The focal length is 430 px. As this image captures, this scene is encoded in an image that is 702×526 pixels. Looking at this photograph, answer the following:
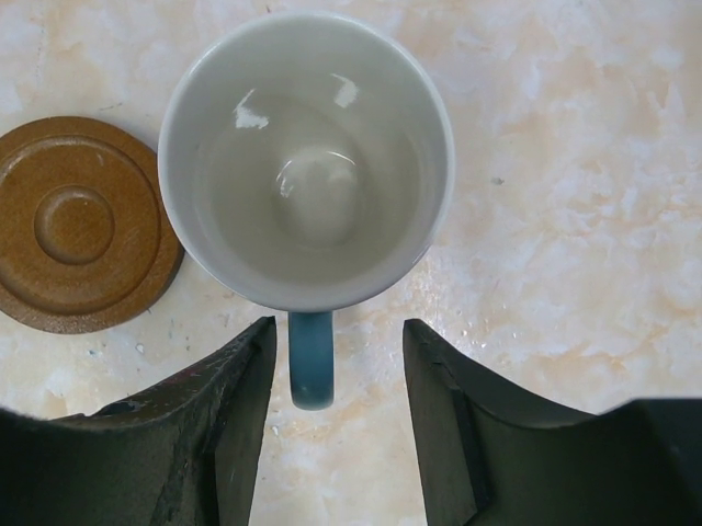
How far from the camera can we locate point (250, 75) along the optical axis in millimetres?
122

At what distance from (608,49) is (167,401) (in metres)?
0.270

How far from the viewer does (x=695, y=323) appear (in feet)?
0.773

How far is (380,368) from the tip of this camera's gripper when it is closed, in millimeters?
91

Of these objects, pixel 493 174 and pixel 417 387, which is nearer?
pixel 417 387

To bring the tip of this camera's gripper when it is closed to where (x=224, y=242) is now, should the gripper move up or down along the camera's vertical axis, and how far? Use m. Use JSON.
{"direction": "up", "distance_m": 0.027}

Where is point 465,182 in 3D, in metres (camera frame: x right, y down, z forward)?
(0.061, -0.045, 0.229)

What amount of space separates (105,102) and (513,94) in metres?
0.216

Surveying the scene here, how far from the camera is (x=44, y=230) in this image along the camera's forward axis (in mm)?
216

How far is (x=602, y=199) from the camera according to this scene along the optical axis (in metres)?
0.232

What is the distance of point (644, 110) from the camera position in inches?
9.10

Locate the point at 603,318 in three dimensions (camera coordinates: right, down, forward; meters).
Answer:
(0.139, 0.028, 0.234)

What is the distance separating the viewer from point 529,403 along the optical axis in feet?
0.246

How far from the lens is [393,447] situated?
233mm

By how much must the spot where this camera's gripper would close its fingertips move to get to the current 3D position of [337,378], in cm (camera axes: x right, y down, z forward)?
(-0.4, 4.0, 8.1)

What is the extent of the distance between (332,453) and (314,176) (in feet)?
0.480

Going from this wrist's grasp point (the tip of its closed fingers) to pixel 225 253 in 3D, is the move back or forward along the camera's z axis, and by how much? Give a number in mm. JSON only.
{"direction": "back", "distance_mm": 24}

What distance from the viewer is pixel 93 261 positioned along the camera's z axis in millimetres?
217

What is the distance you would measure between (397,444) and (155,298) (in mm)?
150

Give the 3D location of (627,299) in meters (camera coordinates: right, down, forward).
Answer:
(0.152, 0.018, 0.234)

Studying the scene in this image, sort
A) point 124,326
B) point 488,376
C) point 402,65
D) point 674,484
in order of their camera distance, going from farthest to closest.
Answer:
point 124,326, point 402,65, point 488,376, point 674,484

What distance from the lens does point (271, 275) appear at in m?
0.124

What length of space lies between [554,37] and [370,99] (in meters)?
0.160

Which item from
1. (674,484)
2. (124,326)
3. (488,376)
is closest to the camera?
(674,484)

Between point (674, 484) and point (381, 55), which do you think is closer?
point (674, 484)

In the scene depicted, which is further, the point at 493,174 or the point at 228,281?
the point at 493,174
